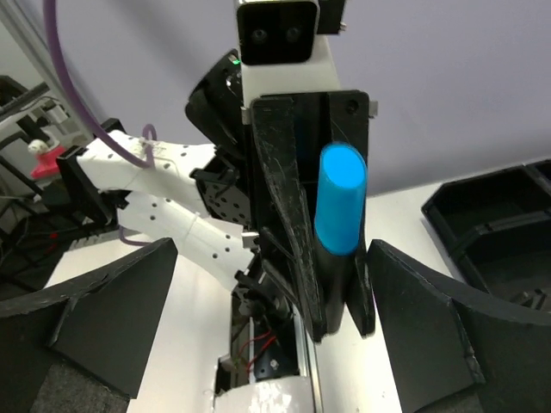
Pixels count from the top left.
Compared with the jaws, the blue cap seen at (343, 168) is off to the right.
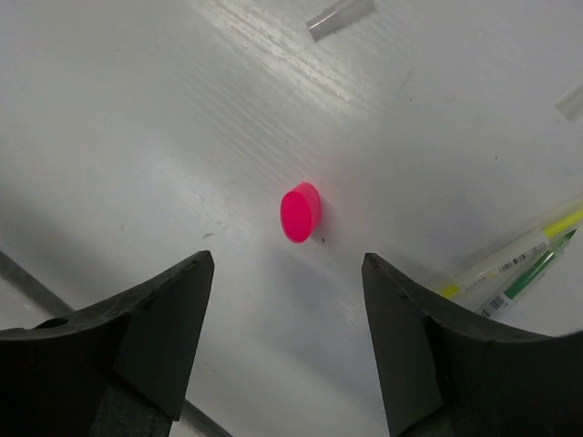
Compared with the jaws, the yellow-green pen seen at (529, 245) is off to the right.
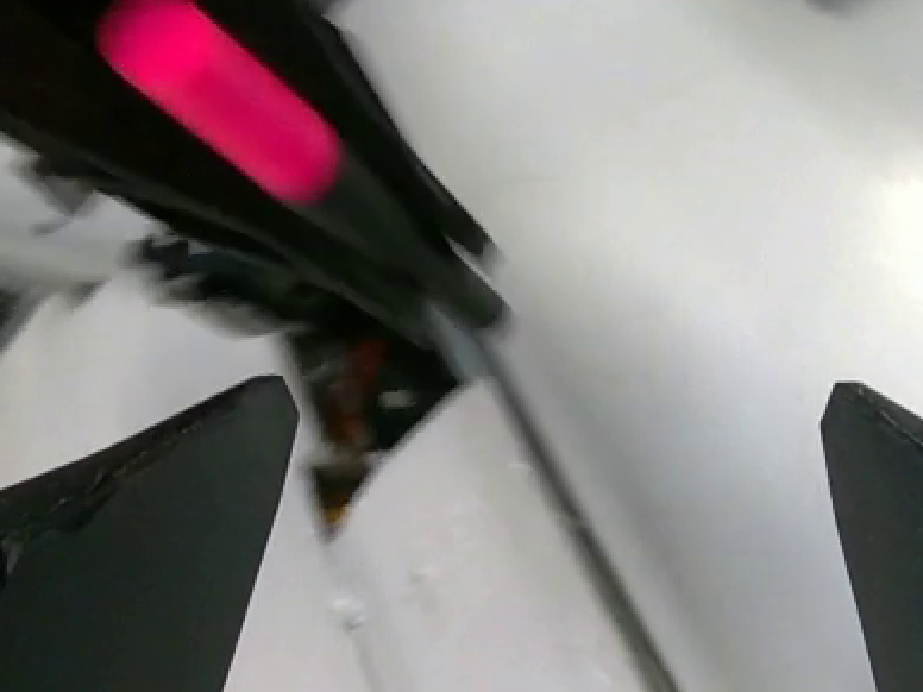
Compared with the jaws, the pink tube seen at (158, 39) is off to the left.
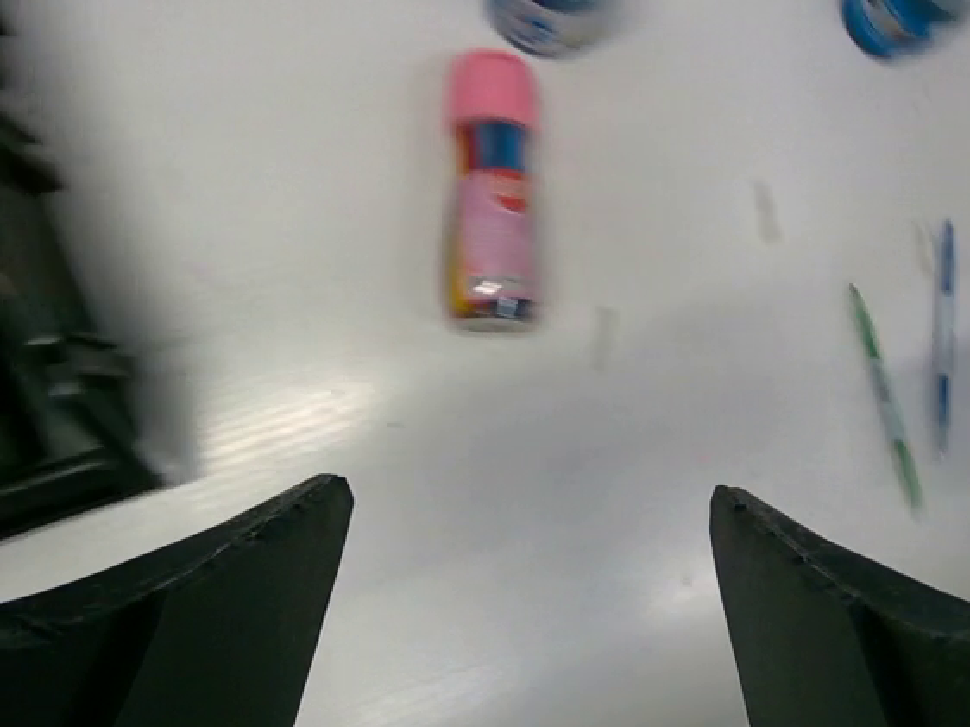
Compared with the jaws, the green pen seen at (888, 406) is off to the right.
